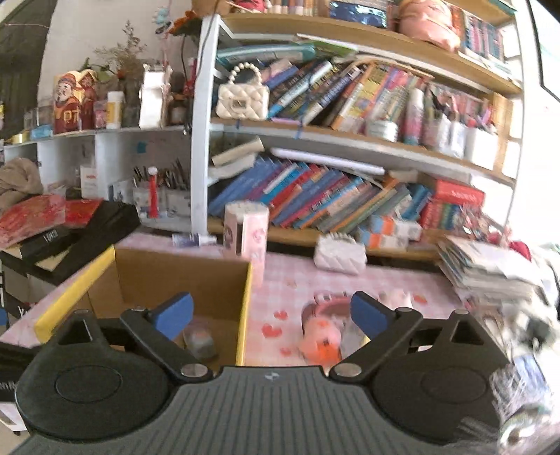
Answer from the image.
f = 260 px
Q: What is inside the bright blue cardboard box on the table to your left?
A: The open box on the left is brown, not bright blue, and it looks mostly empty with a small clear item inside.
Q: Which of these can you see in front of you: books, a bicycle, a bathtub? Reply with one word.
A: Books
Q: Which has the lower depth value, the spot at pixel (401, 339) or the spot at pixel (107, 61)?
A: The spot at pixel (401, 339)
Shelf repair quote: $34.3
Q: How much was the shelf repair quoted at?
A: $34.3
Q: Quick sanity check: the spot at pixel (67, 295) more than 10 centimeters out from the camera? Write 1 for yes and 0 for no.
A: 1
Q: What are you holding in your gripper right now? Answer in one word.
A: Nothing
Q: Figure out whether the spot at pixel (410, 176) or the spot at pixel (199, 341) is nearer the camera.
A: The spot at pixel (199, 341)
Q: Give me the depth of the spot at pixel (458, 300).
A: 50.8 centimeters
